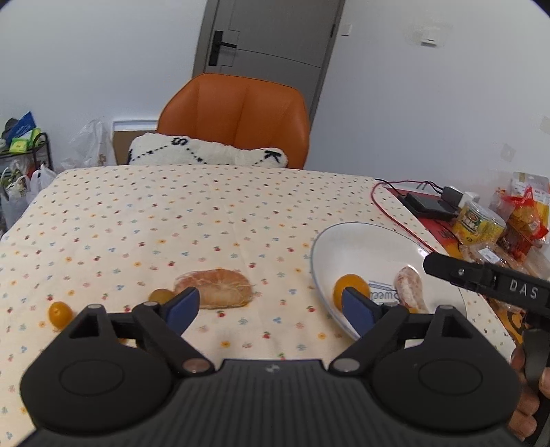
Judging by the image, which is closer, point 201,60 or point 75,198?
point 75,198

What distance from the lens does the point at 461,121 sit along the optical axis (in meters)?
0.721

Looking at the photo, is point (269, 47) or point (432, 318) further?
point (269, 47)

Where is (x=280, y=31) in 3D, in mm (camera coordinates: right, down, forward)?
(55, -1256, 1263)

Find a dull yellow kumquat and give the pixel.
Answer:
[161,296]

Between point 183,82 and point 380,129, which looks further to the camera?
point 183,82

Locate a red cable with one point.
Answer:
(402, 226)

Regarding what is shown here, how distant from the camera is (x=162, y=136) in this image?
0.673 meters

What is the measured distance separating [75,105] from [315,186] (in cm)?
161.2

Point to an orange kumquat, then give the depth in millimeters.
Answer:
[60,313], 151 millimeters

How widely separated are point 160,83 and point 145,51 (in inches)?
9.38

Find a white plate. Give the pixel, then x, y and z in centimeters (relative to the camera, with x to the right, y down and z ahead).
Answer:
(364, 248), at (12.2, 2.3, 32.1)

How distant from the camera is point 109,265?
231 mm

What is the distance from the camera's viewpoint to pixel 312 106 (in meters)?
1.669

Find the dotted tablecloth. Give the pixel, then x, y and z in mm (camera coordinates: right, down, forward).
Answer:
(172, 220), at (-129, -13, 314)

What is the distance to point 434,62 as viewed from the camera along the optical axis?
0.759 m

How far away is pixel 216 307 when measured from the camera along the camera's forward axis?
223 mm

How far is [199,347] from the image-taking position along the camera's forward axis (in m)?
0.190

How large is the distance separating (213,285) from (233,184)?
9.34 inches

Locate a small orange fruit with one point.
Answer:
[351,284]

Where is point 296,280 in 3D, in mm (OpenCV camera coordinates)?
(27, 54, 276)

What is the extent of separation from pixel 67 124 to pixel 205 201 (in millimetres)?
1587

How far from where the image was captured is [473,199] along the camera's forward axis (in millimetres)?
563
